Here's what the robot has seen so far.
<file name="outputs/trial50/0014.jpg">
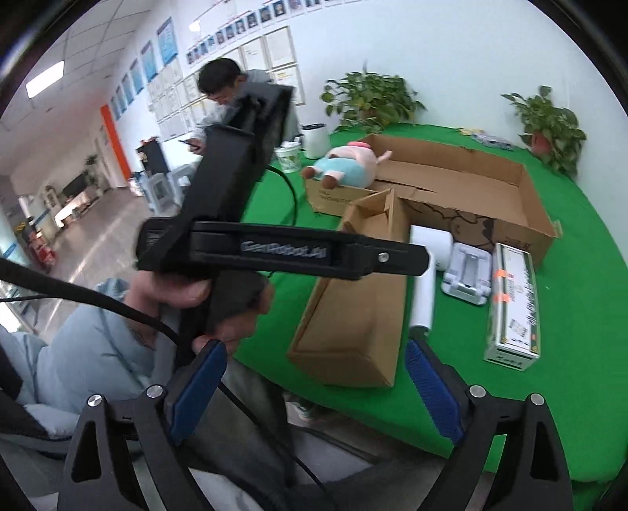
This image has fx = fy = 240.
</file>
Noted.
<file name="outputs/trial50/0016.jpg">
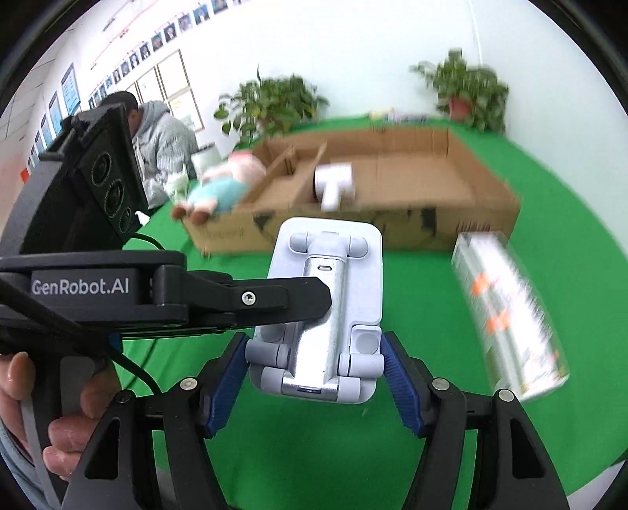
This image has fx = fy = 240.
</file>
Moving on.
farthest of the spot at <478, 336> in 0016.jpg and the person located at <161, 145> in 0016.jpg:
The person located at <161, 145> in 0016.jpg.
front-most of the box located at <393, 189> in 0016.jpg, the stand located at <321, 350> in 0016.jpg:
The stand.
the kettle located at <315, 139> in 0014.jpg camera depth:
644 mm.
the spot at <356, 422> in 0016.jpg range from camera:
144 mm.
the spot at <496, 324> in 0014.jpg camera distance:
201 mm.
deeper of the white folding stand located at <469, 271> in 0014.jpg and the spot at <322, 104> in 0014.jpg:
The spot at <322, 104> in 0014.jpg.
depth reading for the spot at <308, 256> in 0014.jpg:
107 mm.
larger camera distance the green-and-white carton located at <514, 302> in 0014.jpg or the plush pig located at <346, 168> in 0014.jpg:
The plush pig.
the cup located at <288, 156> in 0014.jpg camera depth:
601 mm.
